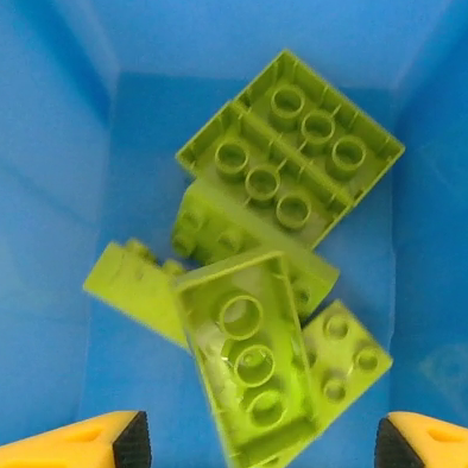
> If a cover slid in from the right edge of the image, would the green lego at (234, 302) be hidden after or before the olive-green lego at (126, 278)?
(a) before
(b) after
a
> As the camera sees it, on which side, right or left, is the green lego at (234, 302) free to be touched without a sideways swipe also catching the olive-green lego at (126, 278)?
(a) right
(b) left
a
